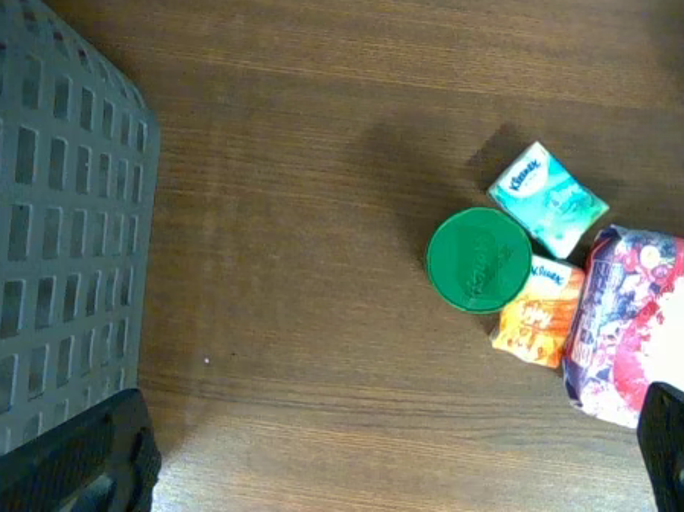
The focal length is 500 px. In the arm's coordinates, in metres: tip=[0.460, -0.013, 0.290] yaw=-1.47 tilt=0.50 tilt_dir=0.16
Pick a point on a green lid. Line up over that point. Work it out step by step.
Green lid: at (480, 253)
Where the gripper would land: (410, 299)
Gap right in the image: about 0.044 m
Gap up in the image: about 0.036 m
Image right, in the arm's axes = (cos(yaw), sin(yaw)) = (cos(-1.47), sin(-1.47)) = (0.101, -0.995)
Image up, in the arm's axes = (-sin(yaw), cos(yaw)) = (0.995, 0.101)
Move = gap right * image right + gap up * image up = 0.044 * (0.101, -0.995) + 0.036 * (0.995, 0.101) = (0.040, -0.040) m
Goal = tip + move = (0.460, -0.013) + (0.040, -0.040) = (0.500, -0.053) m
Length of the move = sqrt(0.040^2 + (-0.040)^2) = 0.057 m
Already lined up (within 0.02 m)? 0.057 >= 0.02, so no
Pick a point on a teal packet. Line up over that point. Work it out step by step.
Teal packet: at (535, 191)
Where the gripper would land: (410, 299)
Gap right in the image: about 0.091 m
Gap up in the image: about 0.082 m
Image right, in the arm's axes = (cos(yaw), sin(yaw)) = (cos(-1.47), sin(-1.47)) = (0.101, -0.995)
Image up, in the arm's axes = (-sin(yaw), cos(yaw)) = (0.995, 0.101)
Move = gap right * image right + gap up * image up = 0.091 * (0.101, -0.995) + 0.082 * (0.995, 0.101) = (0.091, -0.082) m
Goal = tip + move = (0.460, -0.013) + (0.091, -0.082) = (0.551, -0.095) m
Length of the move = sqrt(0.091^2 + (-0.082)^2) = 0.122 m
Already lined up (within 0.02 m)? 0.122 >= 0.02, so no
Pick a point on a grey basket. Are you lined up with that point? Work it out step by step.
Grey basket: at (37, 133)
Where the gripper would land: (410, 299)
Gap right in the image: about -0.190 m
Gap up in the image: about 0.093 m
Image right, in the arm's axes = (cos(yaw), sin(yaw)) = (cos(-1.47), sin(-1.47)) = (0.101, -0.995)
Image up, in the arm's axes = (-sin(yaw), cos(yaw)) = (0.995, 0.101)
Move = gap right * image right + gap up * image up = -0.190 * (0.101, -0.995) + 0.093 * (0.995, 0.101) = (0.073, 0.198) m
Goal = tip + move = (0.460, -0.013) + (0.073, 0.198) = (0.533, 0.185) m
Length of the move = sqrt(0.073^2 + 0.198^2) = 0.211 m
Lined up (within 0.02 m)? 0.211 >= 0.02, so no
